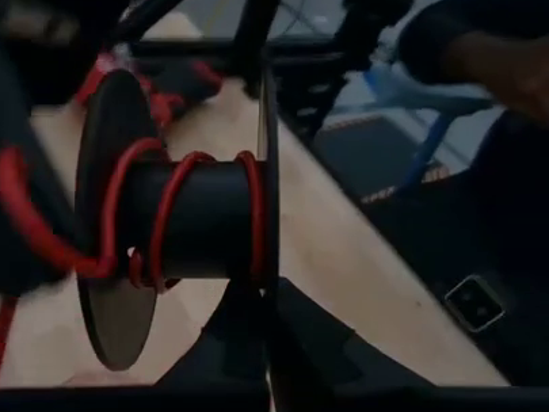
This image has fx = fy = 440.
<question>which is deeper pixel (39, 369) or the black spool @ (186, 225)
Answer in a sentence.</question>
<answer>Of pixel (39, 369) and the black spool @ (186, 225), the one with the larger depth is pixel (39, 369).</answer>
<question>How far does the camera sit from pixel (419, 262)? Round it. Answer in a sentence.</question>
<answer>The camera sees pixel (419, 262) at a depth of 48 centimeters.</answer>
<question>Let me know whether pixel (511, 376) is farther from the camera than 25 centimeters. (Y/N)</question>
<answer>Y.</answer>
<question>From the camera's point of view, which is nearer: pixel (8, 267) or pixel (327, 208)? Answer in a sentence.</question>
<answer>Depth-wise, of pixel (8, 267) and pixel (327, 208), the nearer is pixel (8, 267).</answer>
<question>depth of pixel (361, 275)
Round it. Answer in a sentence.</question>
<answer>From the look of it, pixel (361, 275) is 44 centimeters from the camera.</answer>
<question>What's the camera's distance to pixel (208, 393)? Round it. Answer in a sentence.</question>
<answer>Pixel (208, 393) is at a depth of 3 centimeters.</answer>
